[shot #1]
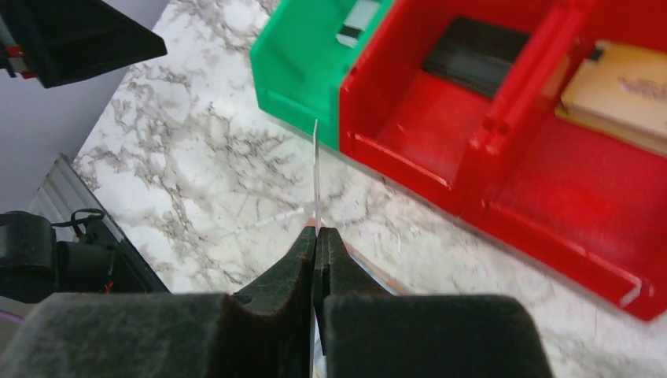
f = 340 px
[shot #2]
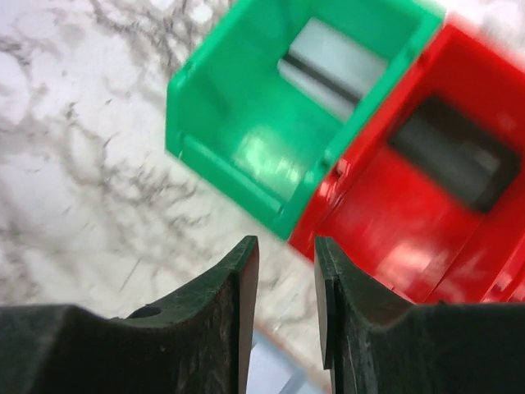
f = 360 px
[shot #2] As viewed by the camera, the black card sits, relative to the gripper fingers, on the right.
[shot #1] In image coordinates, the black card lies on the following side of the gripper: right.
